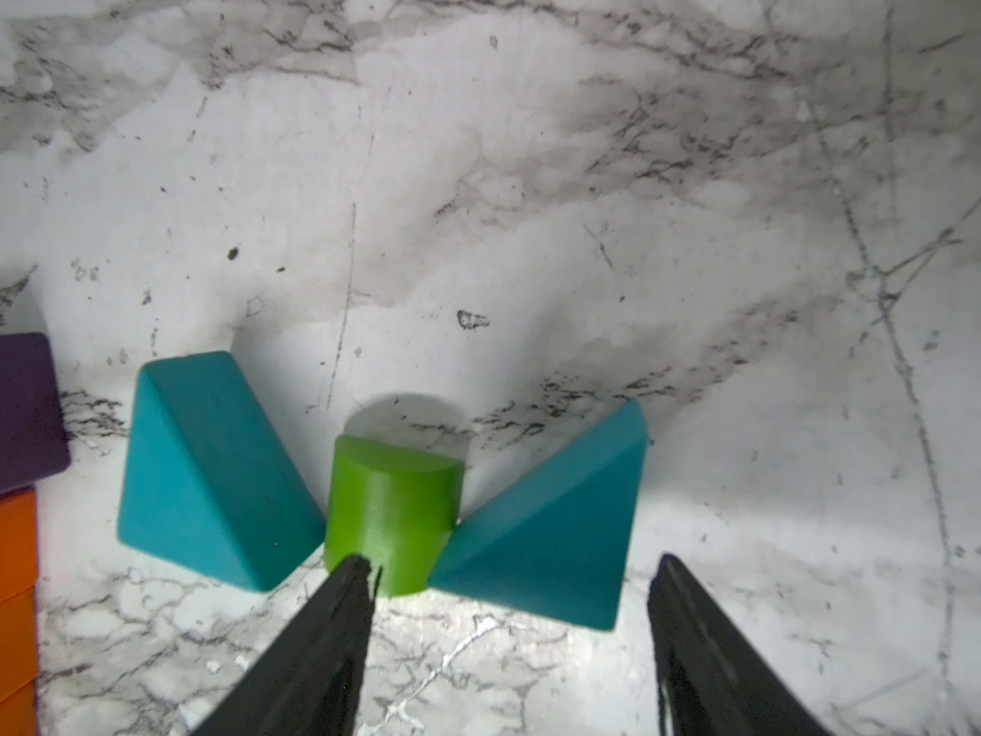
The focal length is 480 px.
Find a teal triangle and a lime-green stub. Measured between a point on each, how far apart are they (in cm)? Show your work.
Teal triangle: pixel (216, 509), depth ≈ 11.2 cm
Lime-green stub: pixel (393, 487), depth ≈ 11.7 cm
Gap across the image ≈ 4.0 cm
Depth gap = 11.7 − 11.2 = 0.5 cm
Straight-line distance = √(gap across the image² + depth gap²) = √(4.0² + 0.5²) = 4.0 cm
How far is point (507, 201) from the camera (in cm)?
12.7
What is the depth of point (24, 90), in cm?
15.0
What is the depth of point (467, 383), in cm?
13.0
